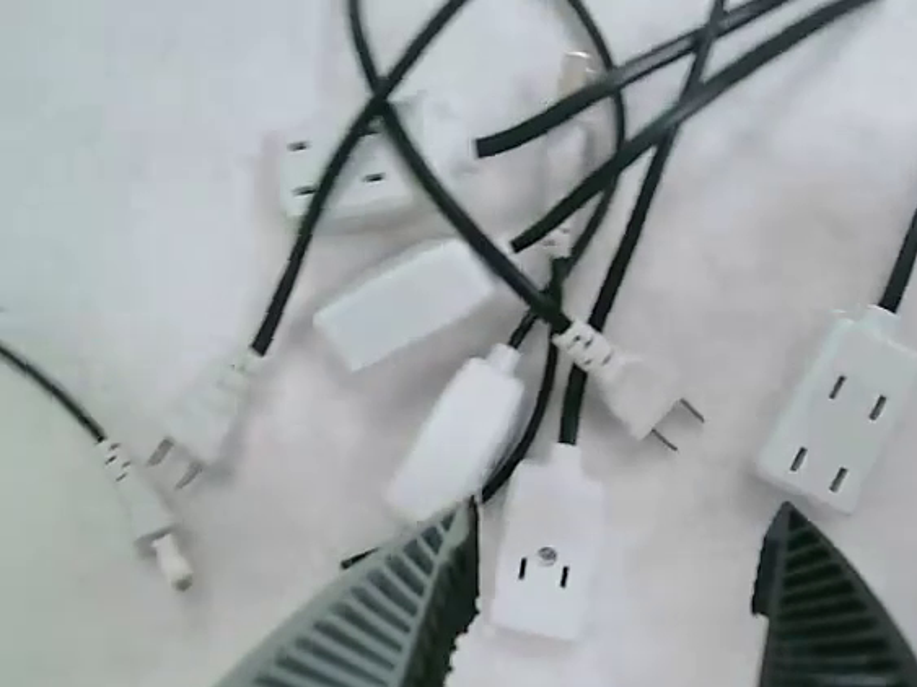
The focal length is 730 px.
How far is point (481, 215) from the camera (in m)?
0.205
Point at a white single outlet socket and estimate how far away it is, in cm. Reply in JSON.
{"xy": [546, 555], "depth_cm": 19.9}
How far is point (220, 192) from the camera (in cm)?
21.4
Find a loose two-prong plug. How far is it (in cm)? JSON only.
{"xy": [652, 399], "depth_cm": 19.5}
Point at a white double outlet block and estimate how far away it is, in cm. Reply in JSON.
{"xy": [834, 415], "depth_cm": 19.6}
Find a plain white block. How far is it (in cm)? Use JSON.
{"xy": [409, 293], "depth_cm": 18.0}
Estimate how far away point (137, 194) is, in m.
0.218
